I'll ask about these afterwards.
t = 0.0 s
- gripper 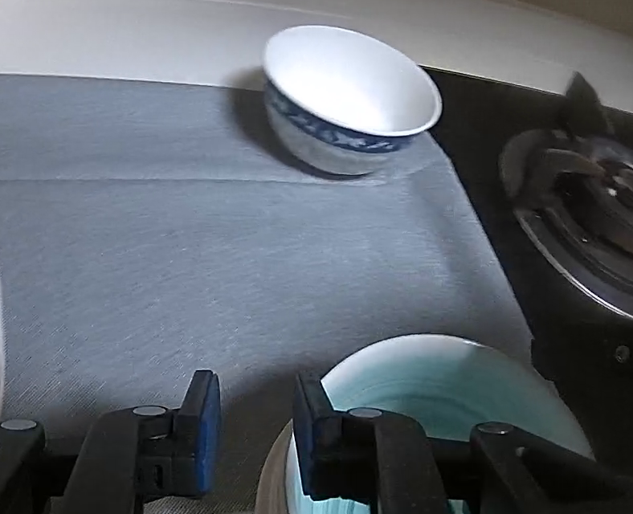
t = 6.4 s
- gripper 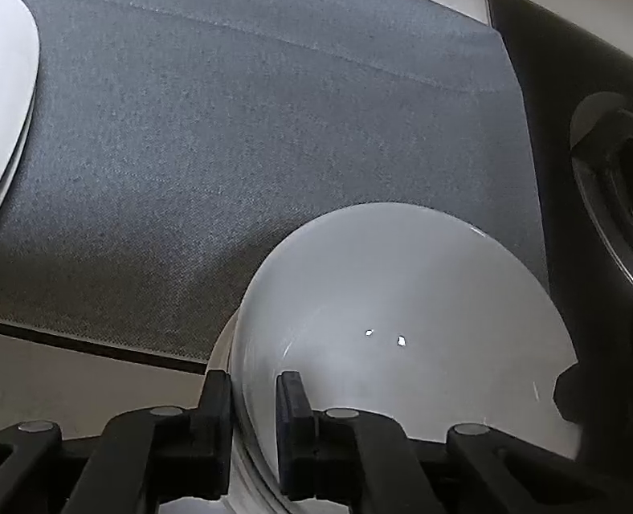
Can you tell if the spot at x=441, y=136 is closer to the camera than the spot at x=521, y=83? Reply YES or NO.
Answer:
YES
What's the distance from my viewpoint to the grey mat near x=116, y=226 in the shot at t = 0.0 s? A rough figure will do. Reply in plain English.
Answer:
Judging by eye, the grey mat near x=116, y=226 in the shot at t = 0.0 s is 12 inches from the camera.
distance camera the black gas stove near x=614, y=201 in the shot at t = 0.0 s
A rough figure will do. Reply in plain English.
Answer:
In camera coordinates, the black gas stove near x=614, y=201 in the shot at t = 0.0 s has a depth of 16 inches.
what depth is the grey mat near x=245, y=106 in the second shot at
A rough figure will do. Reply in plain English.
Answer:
The grey mat near x=245, y=106 in the second shot appears at a camera distance of 12 inches.
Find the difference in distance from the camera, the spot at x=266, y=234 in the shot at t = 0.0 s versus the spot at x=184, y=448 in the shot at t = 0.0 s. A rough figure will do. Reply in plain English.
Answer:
The spot at x=266, y=234 in the shot at t = 0.0 s is farther from the camera than the spot at x=184, y=448 in the shot at t = 0.0 s by 9 inches.
